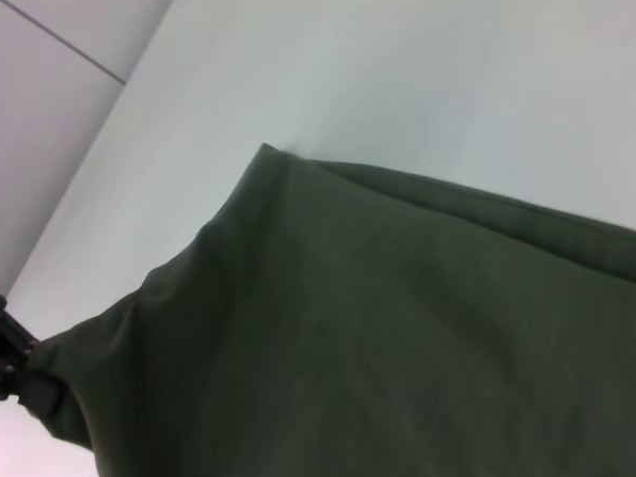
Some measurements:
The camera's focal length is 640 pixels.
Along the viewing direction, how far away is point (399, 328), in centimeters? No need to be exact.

~30 cm

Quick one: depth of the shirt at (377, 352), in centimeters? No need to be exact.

~30 cm

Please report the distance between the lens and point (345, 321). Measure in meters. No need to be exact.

~0.32 m

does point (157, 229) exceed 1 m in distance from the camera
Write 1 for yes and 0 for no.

0

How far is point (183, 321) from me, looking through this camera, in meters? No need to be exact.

~0.38 m

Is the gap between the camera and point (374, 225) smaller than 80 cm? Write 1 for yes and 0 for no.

1

